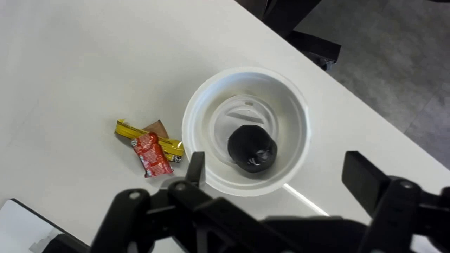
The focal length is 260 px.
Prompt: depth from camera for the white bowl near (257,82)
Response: 31.0 cm

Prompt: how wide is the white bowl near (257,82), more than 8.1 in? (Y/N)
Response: N

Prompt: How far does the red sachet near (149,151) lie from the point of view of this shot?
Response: 32.9 cm

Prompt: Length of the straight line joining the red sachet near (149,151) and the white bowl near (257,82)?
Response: 16.1 cm

